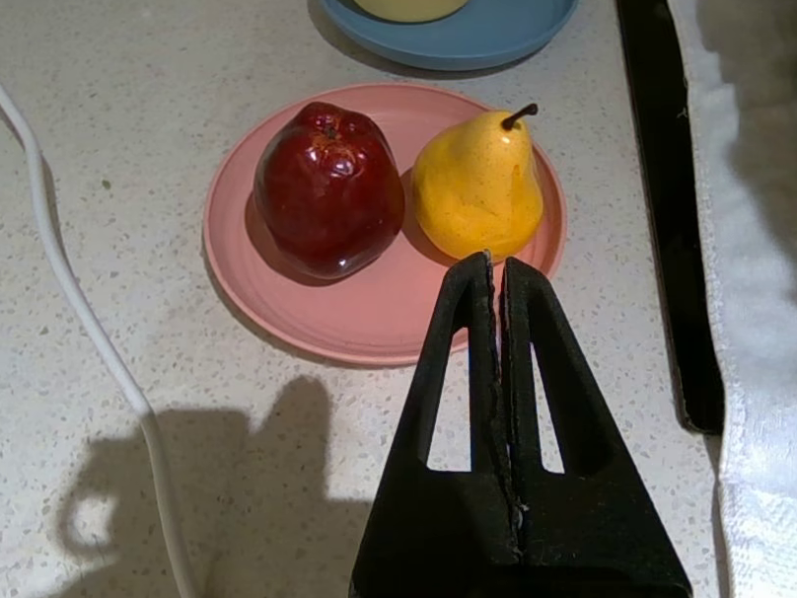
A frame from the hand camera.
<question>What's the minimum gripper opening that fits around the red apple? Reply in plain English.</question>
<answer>Just about 0.068 m.</answer>
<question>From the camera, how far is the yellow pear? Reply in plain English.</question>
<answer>It's about 0.307 m away.</answer>
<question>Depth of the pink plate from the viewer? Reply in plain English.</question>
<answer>Roughly 0.332 m from the viewpoint.</answer>
